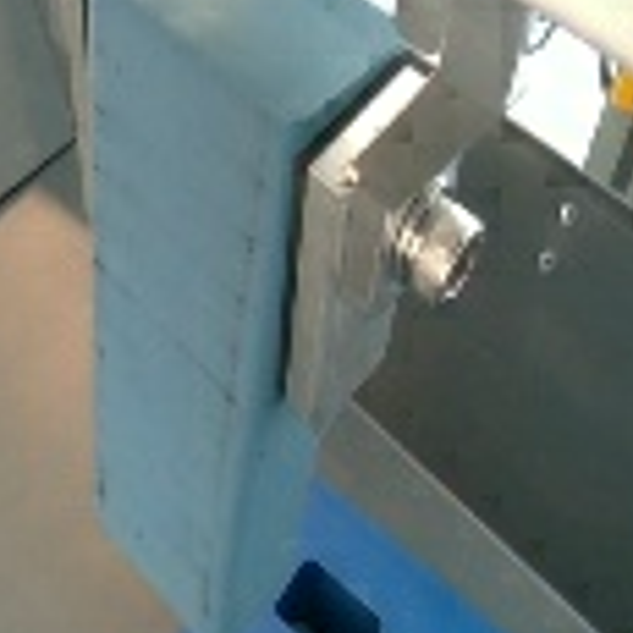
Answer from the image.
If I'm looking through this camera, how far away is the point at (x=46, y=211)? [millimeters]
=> Roughly 559 mm from the viewpoint.
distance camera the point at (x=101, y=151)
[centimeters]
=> Looks like 13.0 cm.
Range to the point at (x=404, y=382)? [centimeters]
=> Looks like 48.5 cm.
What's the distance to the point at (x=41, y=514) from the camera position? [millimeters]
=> I'd say 445 mm.
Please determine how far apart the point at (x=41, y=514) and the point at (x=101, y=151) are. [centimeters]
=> Best guess: 35.0 cm.
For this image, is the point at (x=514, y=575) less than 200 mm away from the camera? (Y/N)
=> N
